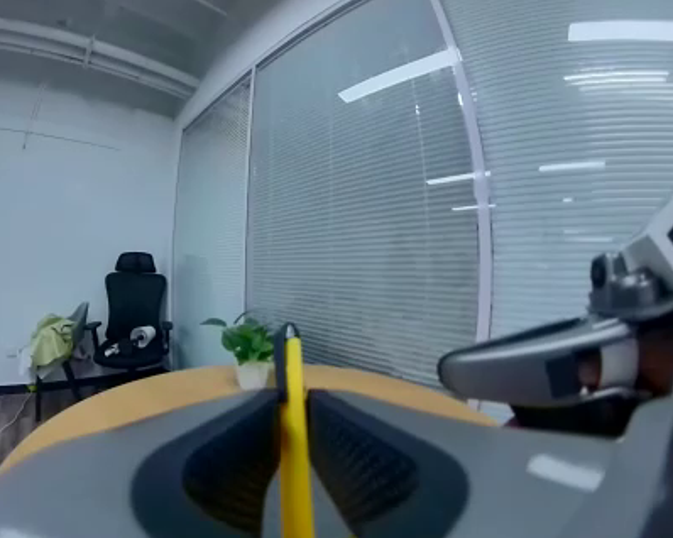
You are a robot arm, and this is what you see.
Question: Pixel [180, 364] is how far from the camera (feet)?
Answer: 5.9 ft

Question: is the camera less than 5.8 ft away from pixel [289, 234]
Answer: yes

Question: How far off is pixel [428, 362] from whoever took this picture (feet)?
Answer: 2.6 ft

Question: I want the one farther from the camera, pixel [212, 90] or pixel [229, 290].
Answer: pixel [212, 90]

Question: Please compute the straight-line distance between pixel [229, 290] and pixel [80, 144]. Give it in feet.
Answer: 6.2 ft

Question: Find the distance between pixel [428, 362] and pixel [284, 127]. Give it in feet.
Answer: 3.9 ft

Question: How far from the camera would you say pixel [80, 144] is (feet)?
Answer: 4.4 ft

